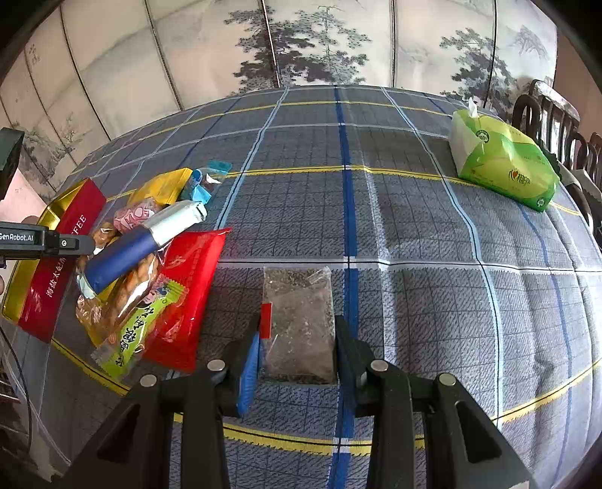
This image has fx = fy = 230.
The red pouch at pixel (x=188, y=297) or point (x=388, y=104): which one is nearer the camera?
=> The red pouch at pixel (x=188, y=297).
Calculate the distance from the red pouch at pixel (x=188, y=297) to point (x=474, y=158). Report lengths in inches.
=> 10.6 inches
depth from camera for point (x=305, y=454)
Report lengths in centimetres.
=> Maybe 8.7 centimetres.
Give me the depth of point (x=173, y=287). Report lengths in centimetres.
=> 13.5 centimetres from the camera.
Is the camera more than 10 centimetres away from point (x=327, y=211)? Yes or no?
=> Yes.
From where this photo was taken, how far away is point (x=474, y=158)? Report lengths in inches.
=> It's roughly 6.3 inches from the lens.
